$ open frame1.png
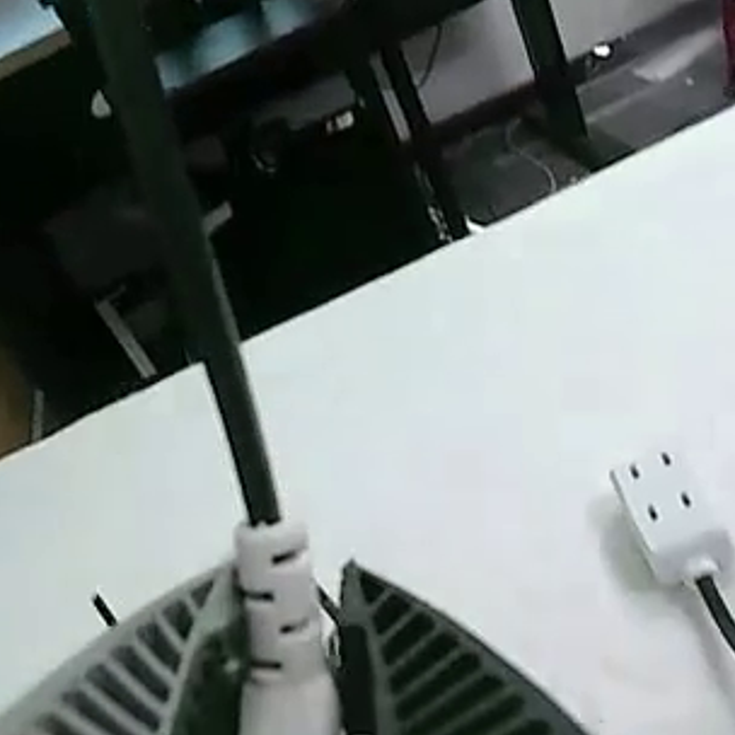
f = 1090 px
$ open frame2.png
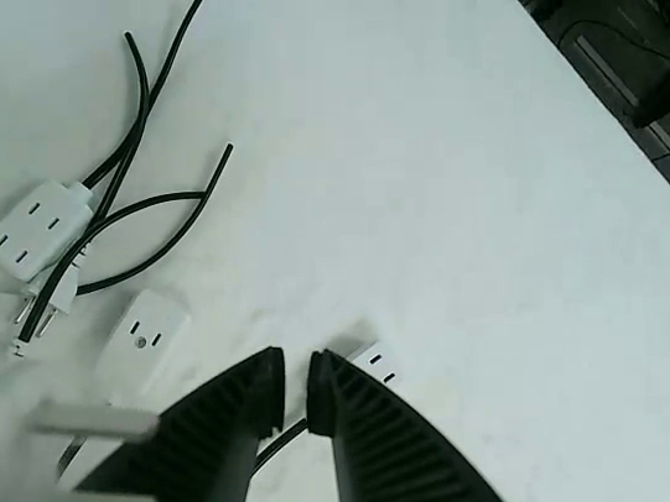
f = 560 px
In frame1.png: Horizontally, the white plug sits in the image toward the right.
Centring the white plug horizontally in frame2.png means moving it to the right.
